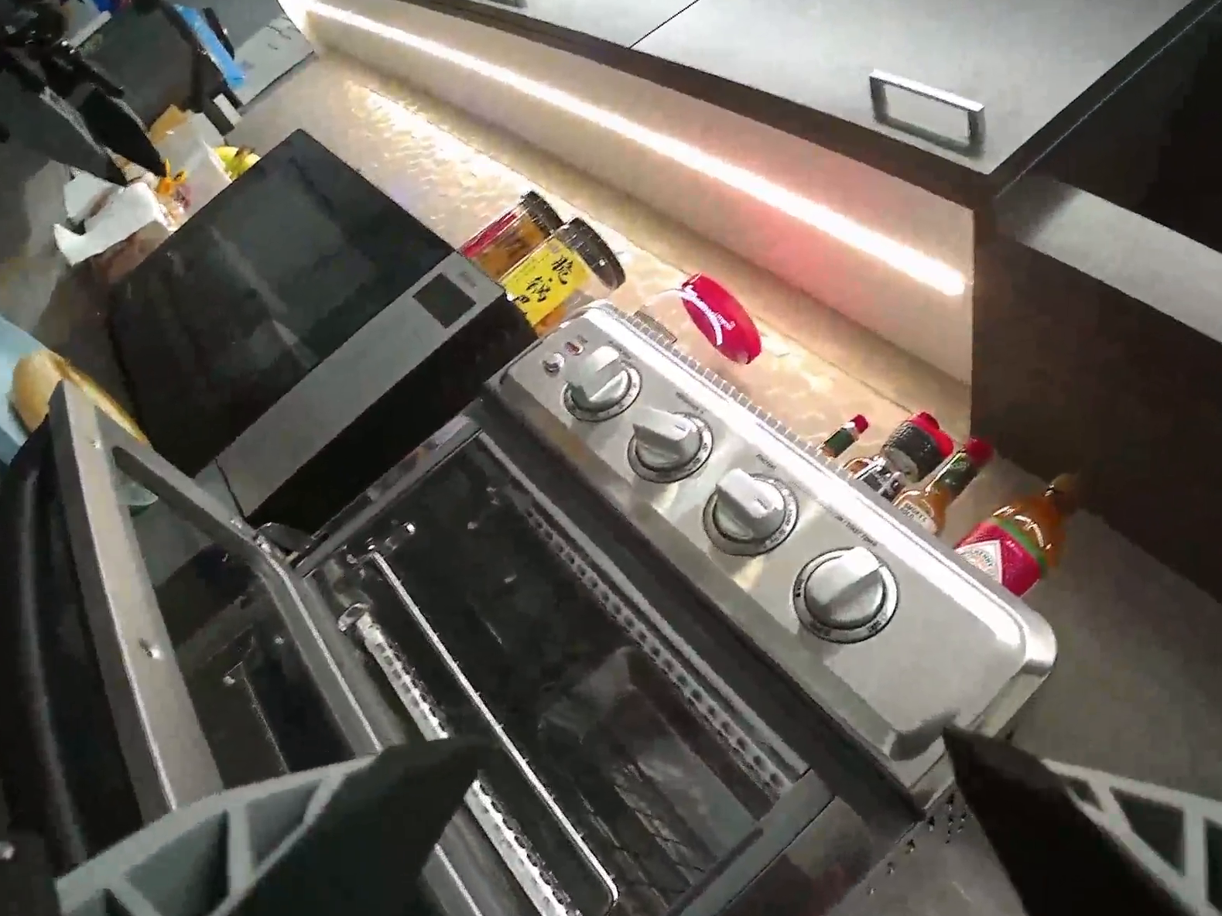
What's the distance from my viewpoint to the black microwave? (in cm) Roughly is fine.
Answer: About 59 cm.
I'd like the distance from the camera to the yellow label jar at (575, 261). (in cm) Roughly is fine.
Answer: About 85 cm.
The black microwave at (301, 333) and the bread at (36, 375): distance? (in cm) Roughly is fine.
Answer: About 21 cm.
